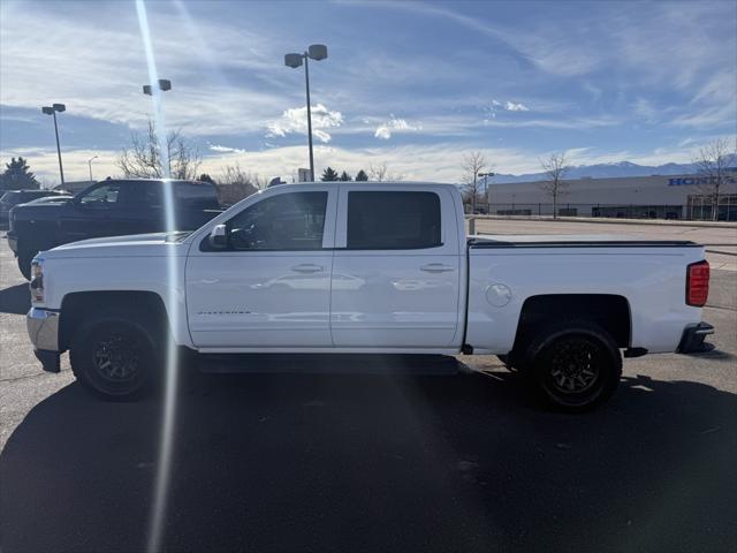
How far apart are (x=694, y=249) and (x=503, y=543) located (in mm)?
3015

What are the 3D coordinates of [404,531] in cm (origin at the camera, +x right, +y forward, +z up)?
(20, 298, -142)

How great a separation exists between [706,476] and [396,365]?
2322 mm

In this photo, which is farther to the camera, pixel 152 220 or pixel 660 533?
pixel 152 220

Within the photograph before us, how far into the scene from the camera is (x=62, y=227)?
34.3ft

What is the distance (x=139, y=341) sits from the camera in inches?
184

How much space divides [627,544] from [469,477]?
38.8 inches

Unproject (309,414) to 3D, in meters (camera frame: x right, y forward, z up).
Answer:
(-0.51, 4.59, -1.18)

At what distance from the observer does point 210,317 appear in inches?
181

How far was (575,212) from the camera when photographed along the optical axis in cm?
6650

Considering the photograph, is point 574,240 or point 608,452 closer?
point 608,452

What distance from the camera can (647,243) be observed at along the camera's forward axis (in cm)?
445

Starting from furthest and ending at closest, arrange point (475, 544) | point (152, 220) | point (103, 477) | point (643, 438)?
point (152, 220) → point (643, 438) → point (103, 477) → point (475, 544)

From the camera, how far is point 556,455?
3875mm

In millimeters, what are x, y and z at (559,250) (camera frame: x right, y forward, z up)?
(1567, 4395, 213)

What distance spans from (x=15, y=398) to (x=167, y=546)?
296 cm

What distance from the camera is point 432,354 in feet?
15.5

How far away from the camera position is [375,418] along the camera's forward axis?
14.8ft

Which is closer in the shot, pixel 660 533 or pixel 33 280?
pixel 660 533

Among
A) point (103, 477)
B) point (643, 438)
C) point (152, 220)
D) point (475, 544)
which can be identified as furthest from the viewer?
point (152, 220)

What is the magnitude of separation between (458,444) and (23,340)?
5.73m

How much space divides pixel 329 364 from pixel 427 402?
3.25ft

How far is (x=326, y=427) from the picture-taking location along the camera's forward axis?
4.30m
